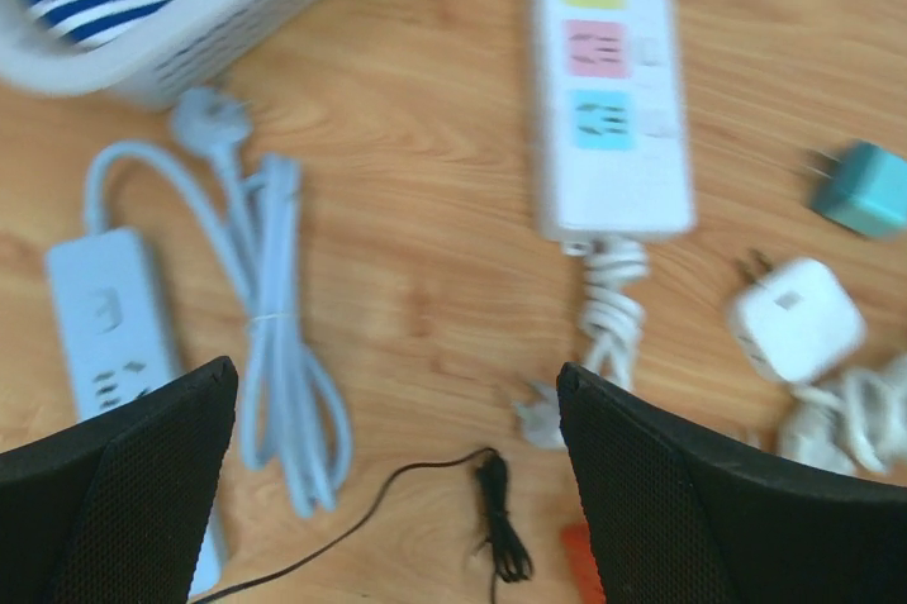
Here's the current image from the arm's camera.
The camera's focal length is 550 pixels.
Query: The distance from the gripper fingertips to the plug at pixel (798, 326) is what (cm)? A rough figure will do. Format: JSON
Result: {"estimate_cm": 27}
